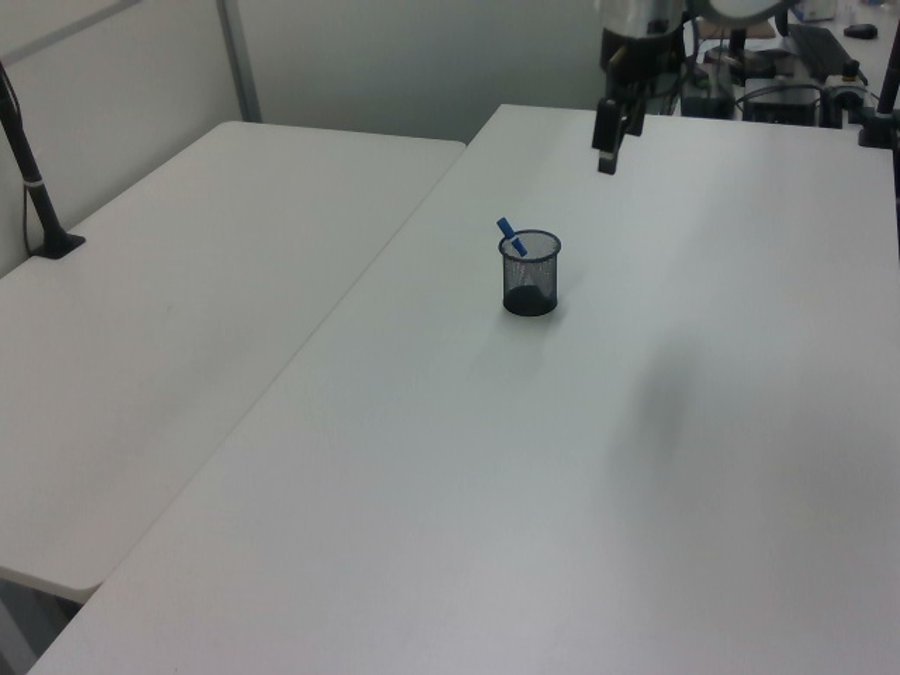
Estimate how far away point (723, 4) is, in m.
0.773
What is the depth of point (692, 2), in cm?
80.4
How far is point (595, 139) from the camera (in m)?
0.973
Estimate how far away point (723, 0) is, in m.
0.770
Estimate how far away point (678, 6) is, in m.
0.890
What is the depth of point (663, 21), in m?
0.891
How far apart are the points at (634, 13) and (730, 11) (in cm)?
13.0
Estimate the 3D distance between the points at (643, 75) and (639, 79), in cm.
0.6
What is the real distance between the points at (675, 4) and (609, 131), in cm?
14.5
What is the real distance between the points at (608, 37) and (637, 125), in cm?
16.3
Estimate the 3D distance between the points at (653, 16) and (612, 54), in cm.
6.5
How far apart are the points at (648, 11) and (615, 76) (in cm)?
8.6
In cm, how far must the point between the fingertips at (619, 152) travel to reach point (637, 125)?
4.6
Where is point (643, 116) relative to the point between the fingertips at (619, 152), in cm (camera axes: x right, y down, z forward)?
3.0, -4.5, 0.1
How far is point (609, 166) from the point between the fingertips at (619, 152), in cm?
5.7
